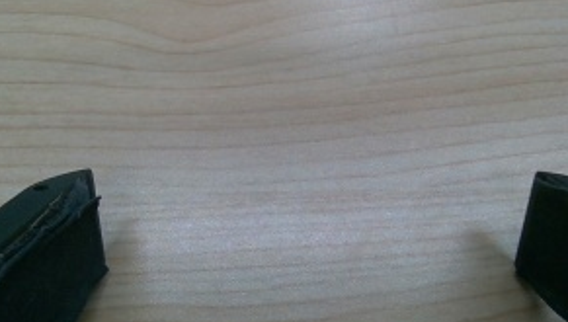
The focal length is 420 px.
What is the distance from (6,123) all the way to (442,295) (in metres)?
0.11

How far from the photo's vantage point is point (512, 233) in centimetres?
9.5

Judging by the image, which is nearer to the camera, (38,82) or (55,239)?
(55,239)

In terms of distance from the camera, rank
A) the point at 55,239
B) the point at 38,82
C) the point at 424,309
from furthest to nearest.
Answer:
the point at 38,82, the point at 424,309, the point at 55,239

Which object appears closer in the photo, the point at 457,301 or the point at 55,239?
the point at 55,239

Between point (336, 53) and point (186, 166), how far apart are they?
5.1cm

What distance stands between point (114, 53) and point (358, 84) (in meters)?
0.07

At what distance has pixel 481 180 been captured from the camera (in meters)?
0.10

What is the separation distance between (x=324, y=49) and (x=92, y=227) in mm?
74

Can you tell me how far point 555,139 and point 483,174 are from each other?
0.02m

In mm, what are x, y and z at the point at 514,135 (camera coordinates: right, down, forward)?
(56, -6, 106)

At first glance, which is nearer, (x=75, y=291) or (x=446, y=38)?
(x=75, y=291)

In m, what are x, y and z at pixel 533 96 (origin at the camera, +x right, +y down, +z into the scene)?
(0.064, -0.016, 0.112)

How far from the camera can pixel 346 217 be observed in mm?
95

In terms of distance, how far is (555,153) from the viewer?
4.11 inches

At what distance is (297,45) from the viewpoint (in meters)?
0.12

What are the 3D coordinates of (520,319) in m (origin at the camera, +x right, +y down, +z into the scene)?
(0.048, 0.032, 0.086)

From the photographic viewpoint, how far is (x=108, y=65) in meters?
0.11

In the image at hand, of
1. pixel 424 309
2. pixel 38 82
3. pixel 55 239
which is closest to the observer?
pixel 55 239

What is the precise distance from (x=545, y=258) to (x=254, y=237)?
0.180 ft

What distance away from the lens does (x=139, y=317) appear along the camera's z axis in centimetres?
8.3

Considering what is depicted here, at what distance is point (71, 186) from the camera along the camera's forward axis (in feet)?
0.23

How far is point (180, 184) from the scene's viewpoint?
0.10 meters
